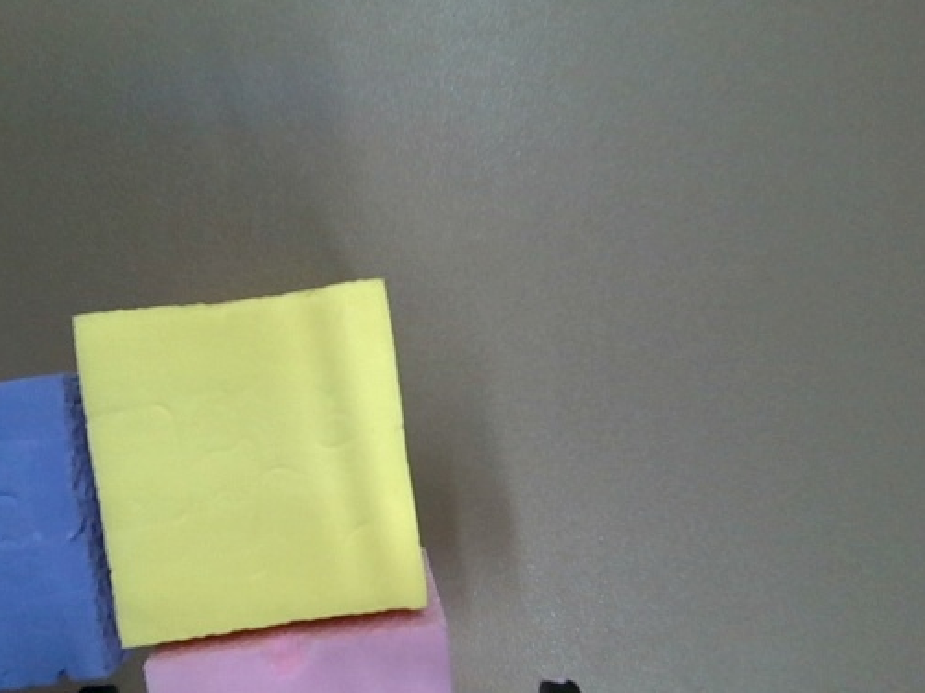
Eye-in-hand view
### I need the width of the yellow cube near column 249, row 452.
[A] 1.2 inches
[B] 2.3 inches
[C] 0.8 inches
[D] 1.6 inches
B

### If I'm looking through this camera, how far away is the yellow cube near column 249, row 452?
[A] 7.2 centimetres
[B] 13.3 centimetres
B

